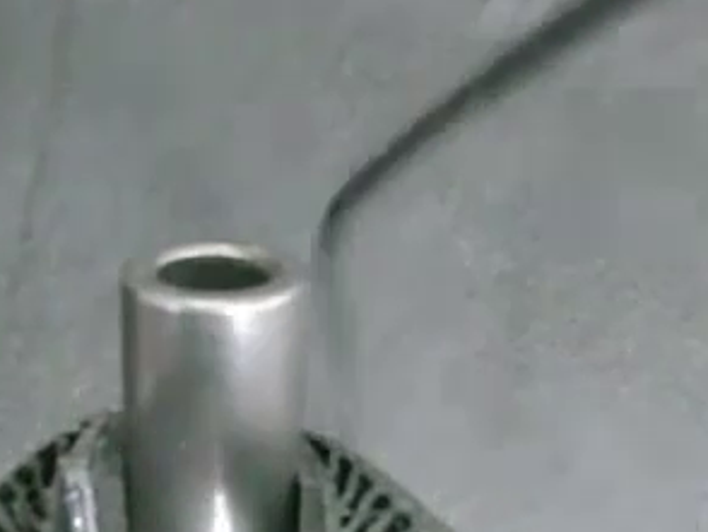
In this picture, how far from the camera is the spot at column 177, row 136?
22.9 cm
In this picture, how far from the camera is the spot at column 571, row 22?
25.5 cm
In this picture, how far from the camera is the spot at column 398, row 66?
24.4 cm
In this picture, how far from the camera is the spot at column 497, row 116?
25.0 cm
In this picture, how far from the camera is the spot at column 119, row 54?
22.6 cm
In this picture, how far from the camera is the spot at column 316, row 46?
23.8 cm
